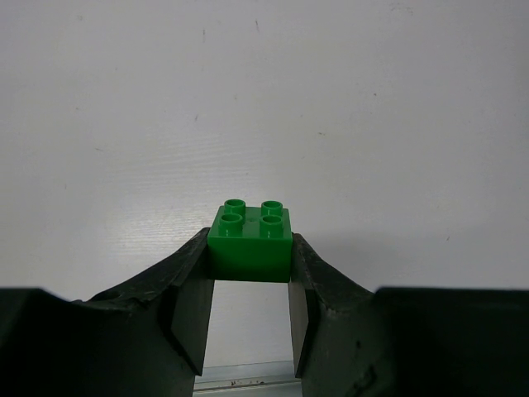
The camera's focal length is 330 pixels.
width (the green lego): 3.2 centimeters
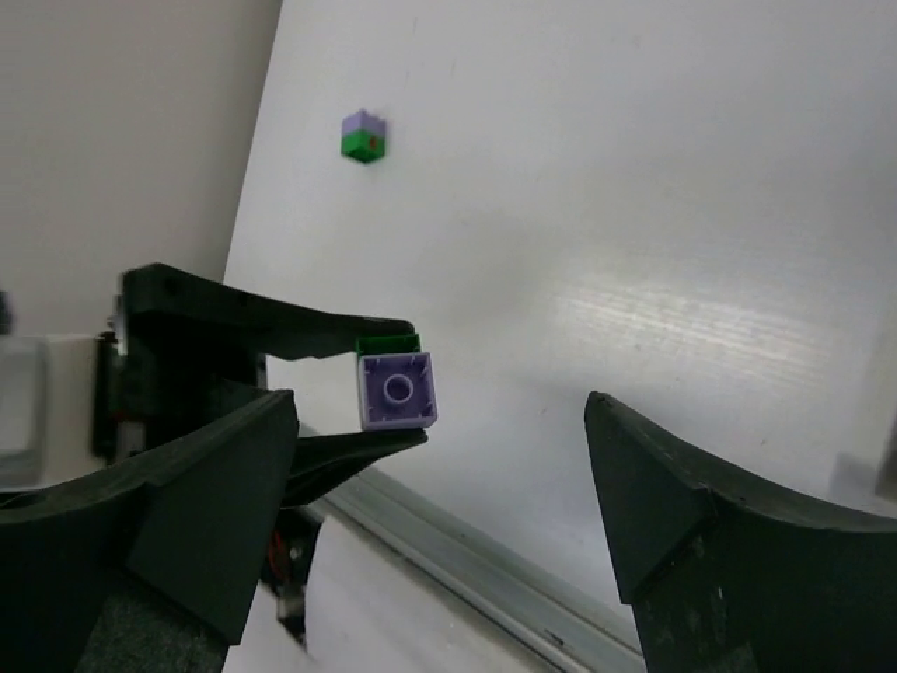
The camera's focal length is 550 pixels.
width (the lavender-on-green lego @ (397, 393)): 3.3 centimeters
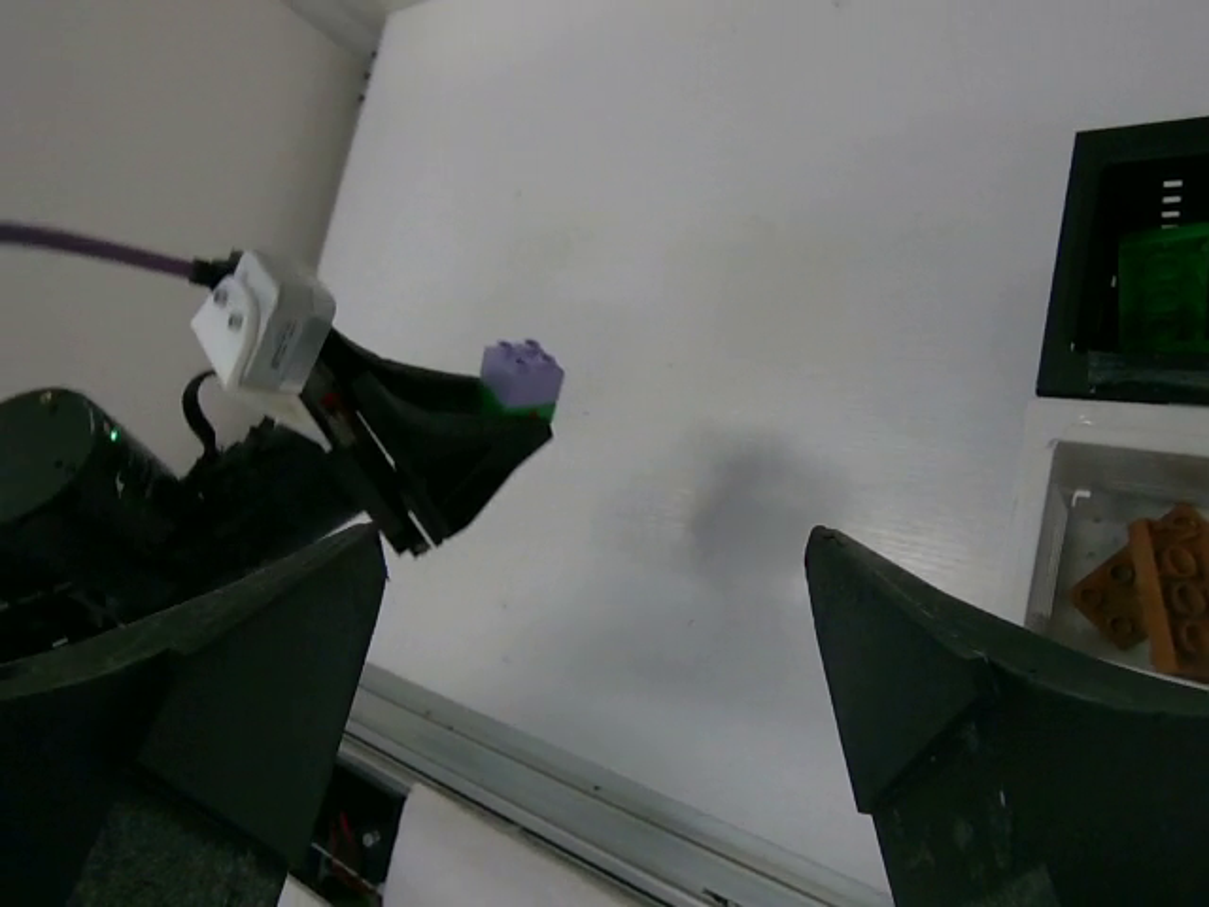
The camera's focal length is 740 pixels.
width (the lavender lego): 4.5 centimeters
